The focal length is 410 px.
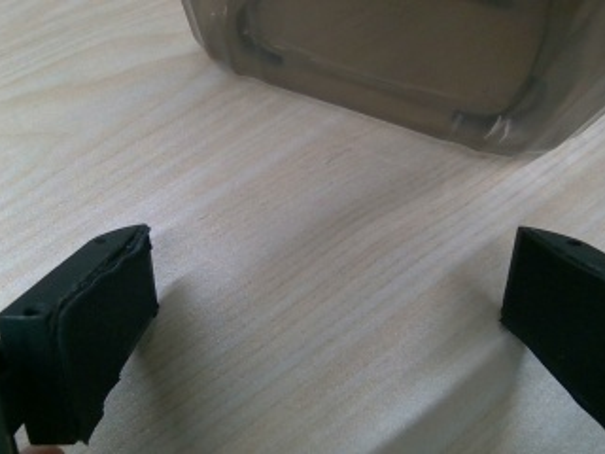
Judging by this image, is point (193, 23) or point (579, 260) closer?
point (579, 260)

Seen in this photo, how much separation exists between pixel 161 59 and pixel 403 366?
12.4 cm

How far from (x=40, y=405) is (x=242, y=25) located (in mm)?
129

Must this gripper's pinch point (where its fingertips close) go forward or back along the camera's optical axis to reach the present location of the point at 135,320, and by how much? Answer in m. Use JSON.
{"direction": "back", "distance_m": 0.034}

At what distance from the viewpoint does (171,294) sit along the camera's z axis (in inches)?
4.11

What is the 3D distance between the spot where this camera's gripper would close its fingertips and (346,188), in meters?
0.02

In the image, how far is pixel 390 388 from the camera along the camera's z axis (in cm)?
9.6

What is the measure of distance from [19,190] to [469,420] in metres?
0.13

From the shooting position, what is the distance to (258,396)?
9.4cm

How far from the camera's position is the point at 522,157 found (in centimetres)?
12.5

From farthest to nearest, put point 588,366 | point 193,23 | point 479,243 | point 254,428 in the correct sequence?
point 193,23 > point 479,243 > point 254,428 > point 588,366

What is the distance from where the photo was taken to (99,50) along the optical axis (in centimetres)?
14.3

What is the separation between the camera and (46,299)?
0.06 metres

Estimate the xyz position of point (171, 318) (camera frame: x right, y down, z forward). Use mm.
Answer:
(-33, 23, 102)

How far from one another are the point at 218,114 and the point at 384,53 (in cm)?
5.8

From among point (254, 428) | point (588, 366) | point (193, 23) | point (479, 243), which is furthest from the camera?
point (193, 23)

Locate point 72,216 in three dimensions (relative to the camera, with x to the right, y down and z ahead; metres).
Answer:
(-0.064, -0.003, 0.113)

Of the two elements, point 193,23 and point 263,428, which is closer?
point 263,428

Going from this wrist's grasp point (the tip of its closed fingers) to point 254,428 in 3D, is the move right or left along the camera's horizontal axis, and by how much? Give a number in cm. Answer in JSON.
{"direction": "left", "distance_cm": 1.8}

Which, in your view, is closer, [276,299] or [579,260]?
[579,260]

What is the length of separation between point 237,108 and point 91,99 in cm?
4.8

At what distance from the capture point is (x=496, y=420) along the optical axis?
9.3 cm

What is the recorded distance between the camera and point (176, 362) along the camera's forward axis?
0.319 ft

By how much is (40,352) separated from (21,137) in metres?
0.10

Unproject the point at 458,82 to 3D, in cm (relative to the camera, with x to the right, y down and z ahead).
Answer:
(5.0, -4.6, 13.1)

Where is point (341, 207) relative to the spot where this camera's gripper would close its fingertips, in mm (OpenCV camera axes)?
(4, -13, 3)

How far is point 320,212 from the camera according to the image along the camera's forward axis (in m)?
0.12
